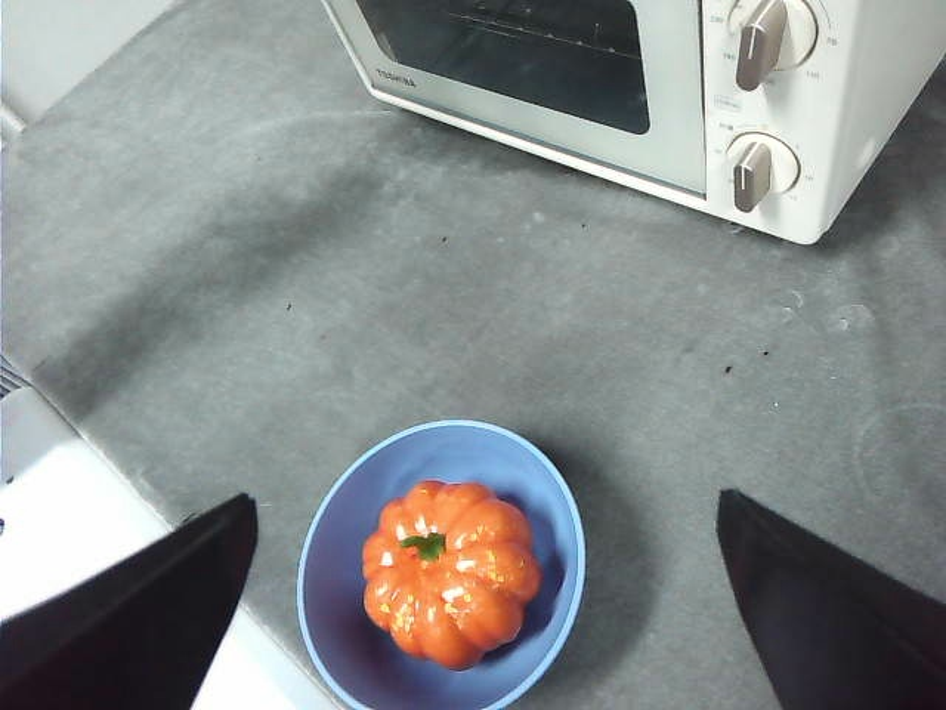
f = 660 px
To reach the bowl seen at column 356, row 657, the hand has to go left.
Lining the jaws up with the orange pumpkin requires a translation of 0.02m left and 0.12m down.
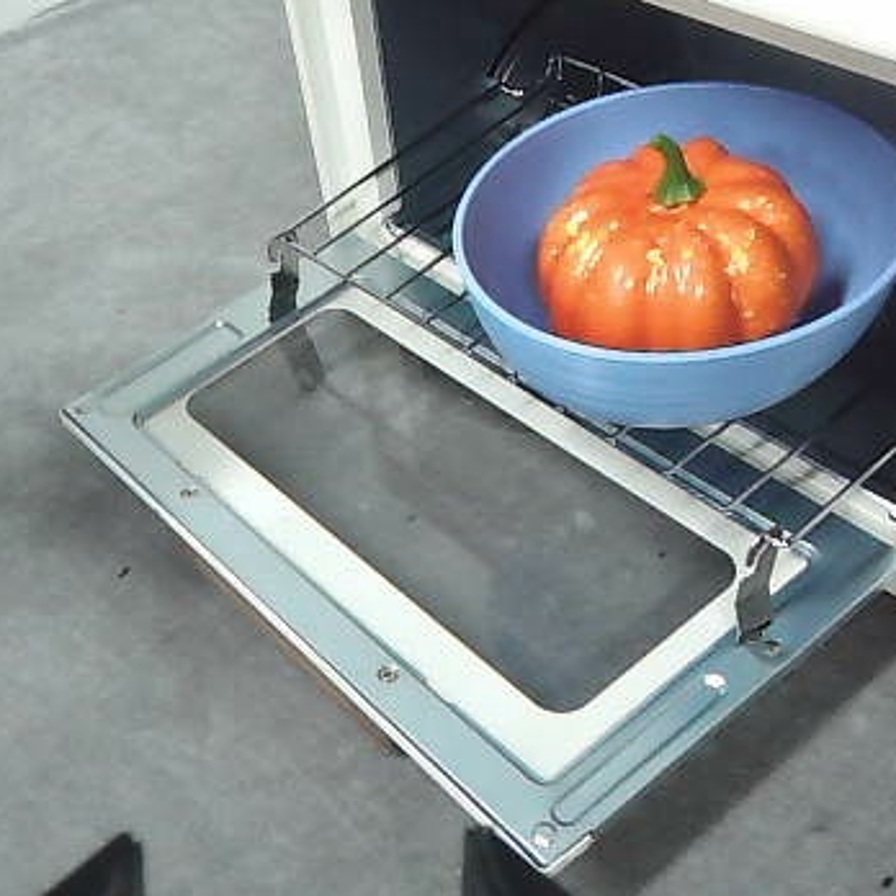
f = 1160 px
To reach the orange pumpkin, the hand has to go right.
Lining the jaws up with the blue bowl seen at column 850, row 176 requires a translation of 0.16m right and 0.06m up.
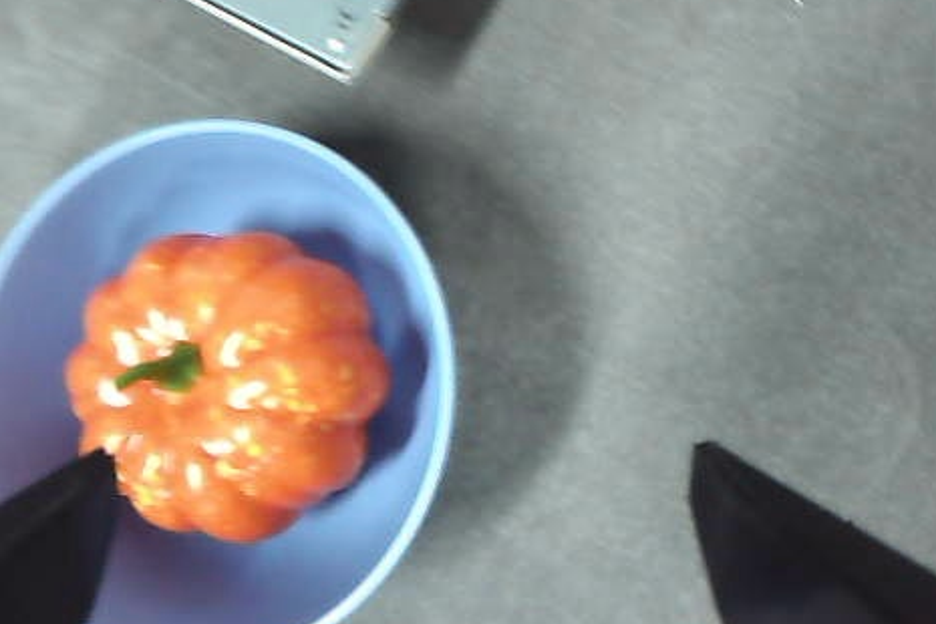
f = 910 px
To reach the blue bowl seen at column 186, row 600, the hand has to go left.
